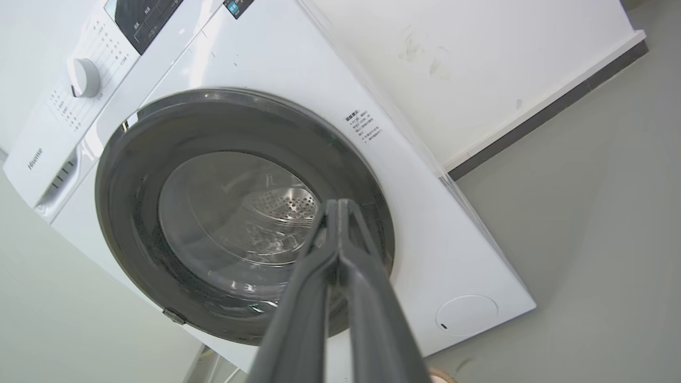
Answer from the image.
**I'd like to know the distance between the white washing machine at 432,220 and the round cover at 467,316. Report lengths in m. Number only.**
0.233

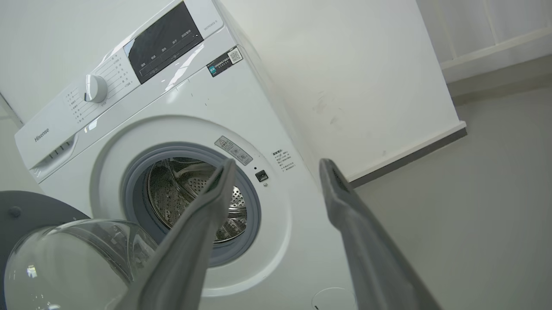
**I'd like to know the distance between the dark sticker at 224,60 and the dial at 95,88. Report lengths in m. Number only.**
0.266

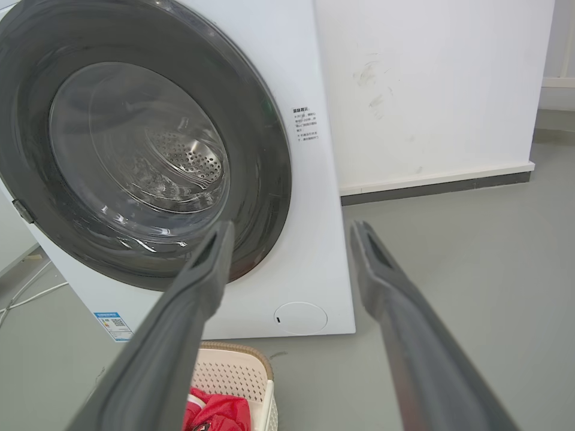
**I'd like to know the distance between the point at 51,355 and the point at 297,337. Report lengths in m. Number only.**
0.711

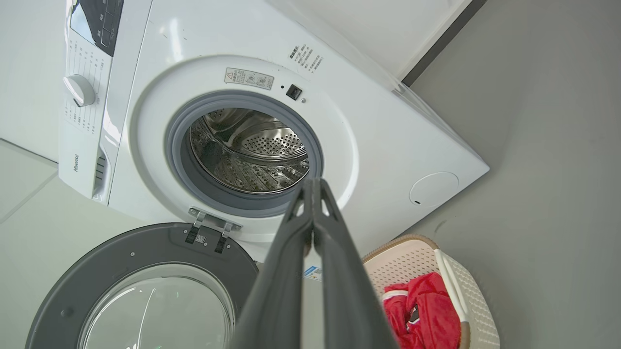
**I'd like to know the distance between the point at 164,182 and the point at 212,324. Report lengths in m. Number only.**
0.352

